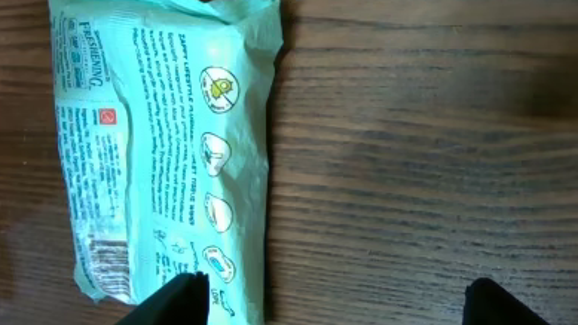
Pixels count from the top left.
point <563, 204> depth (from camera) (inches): 5.0
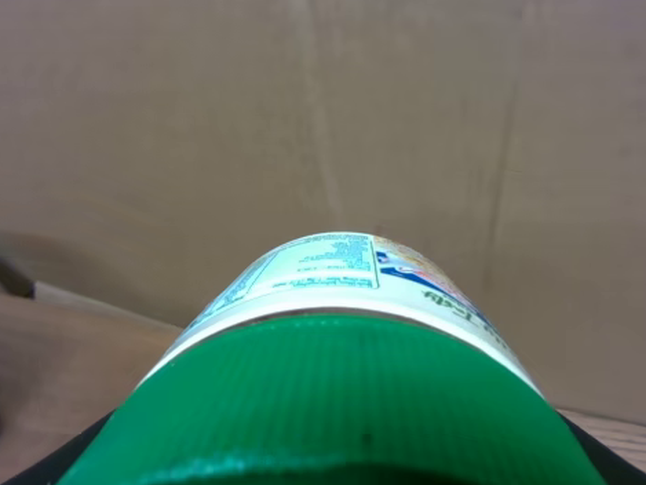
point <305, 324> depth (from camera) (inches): 2.9
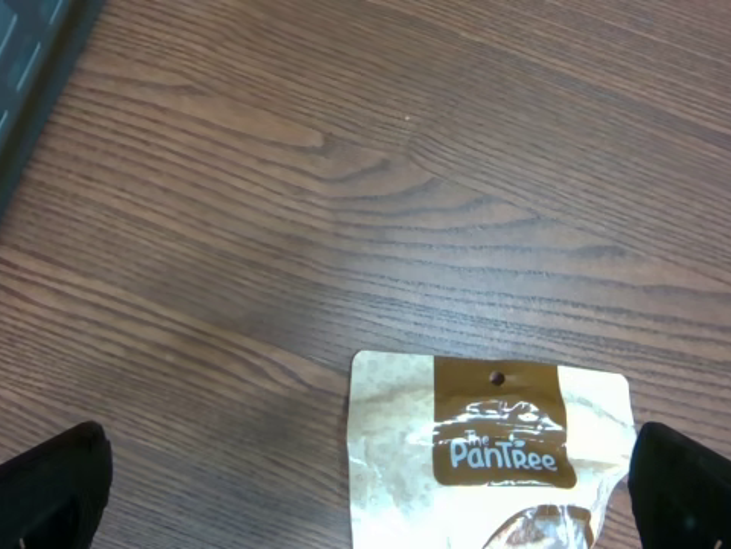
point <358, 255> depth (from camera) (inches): 10.9
